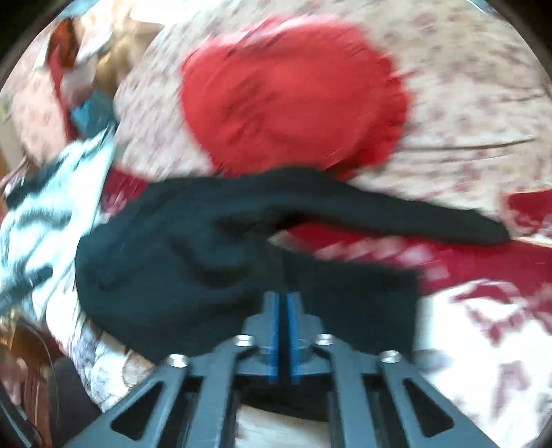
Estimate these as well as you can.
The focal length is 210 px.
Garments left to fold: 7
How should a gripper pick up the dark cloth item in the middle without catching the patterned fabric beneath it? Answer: It should pinch a raised fold of the dark cloth and lift slowly, so that the fabric beneath is left behind.
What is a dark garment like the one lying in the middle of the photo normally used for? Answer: It is normally worn on the body as clothing.
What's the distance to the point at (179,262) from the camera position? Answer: 18.6 cm.
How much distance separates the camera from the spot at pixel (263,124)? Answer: 29.1 cm.
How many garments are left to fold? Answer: There are 7 garments left to fold.
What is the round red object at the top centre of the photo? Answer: It looks like a round red cushion.
